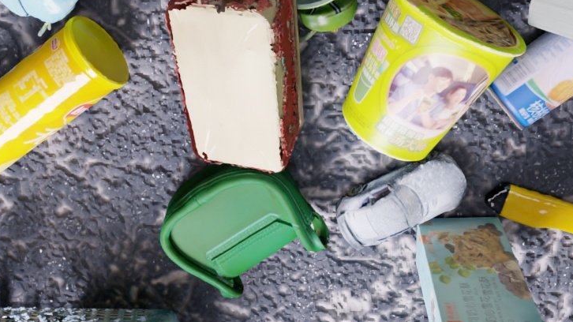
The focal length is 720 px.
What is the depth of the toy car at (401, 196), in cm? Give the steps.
Edges: (338, 228), (462, 172)
Actual size ≈ 12.3 cm
Size in pixels = √((462 − 338)² + (228 − 172)²) = 136 px
Depth = focal length × actual size ÷ size in pixels = 720 × 12.3 ÷ 136 = 65.1 cm
